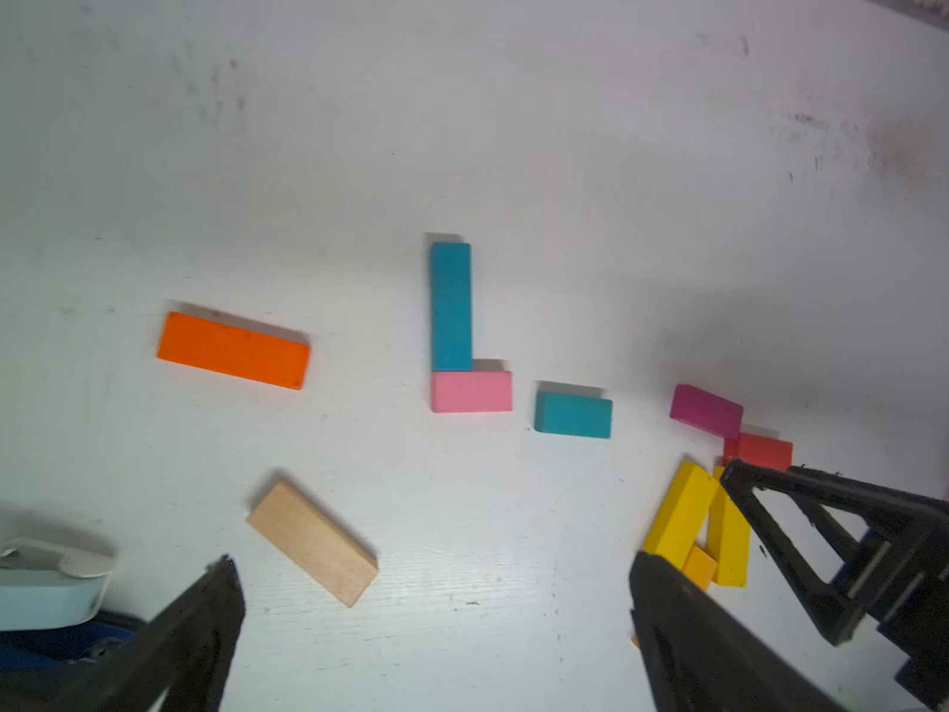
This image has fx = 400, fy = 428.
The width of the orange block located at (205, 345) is 29 mm.
